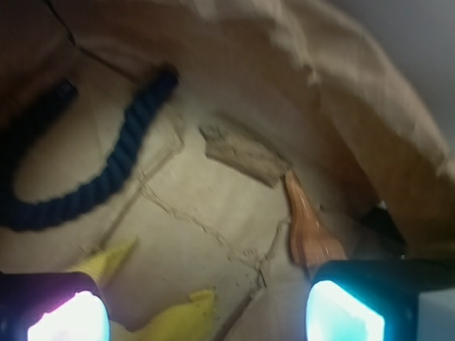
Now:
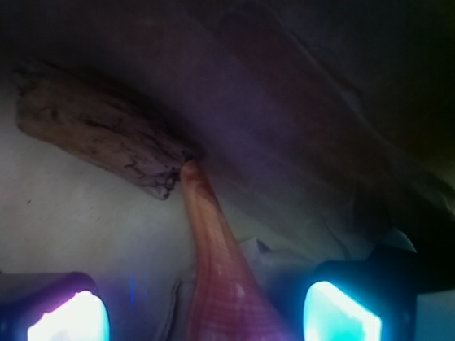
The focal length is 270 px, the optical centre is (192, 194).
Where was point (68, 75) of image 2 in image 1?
[235, 131]
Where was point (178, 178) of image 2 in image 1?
[283, 177]
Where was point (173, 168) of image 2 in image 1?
[282, 173]
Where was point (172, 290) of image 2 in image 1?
[279, 228]
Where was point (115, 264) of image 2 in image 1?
[253, 217]
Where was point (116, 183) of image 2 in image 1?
[251, 179]
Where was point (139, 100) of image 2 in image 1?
[262, 140]
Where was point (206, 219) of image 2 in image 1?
[299, 195]
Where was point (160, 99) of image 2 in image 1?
[272, 139]
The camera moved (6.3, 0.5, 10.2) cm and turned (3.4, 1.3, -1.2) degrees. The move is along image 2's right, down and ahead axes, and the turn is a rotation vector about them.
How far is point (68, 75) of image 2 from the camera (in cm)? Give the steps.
Same point in image 1: (235, 131)
Lens distortion: small
Corrected for the turn = (235, 131) rotated by (-3.4, -1.3, 1.2) degrees = (229, 149)
Shift in x = 229 − 68 = 161 px
Pixels from centre = 229 − 192 = 37 px
Depth = (focal length × move right − pixels from centre × move ahead) ÷ shift = (270 × 6.3 − 37 × 10.2) ÷ 161 = (1701 − 377.4) ÷ 161 = 1323.6 ÷ 161 = 8.2 cm
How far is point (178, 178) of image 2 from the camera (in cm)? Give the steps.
Same point in image 1: (283, 177)
Lens distortion: small
Corrected for the turn = (283, 177) rotated by (-3.4, -1.3, 1.2) degrees = (276, 195)
Shift in x = 276 − 178 = 98 px
Pixels from centre = 276 − 192 = 84 px
Depth = (focal length × move right − pixels from centre × move ahead) ÷ shift = (270 × 6.3 − 84 × 10.2) ÷ 98 = (1701 − 856.8) ÷ 98 = 844.2 ÷ 98 = 8.6 cm
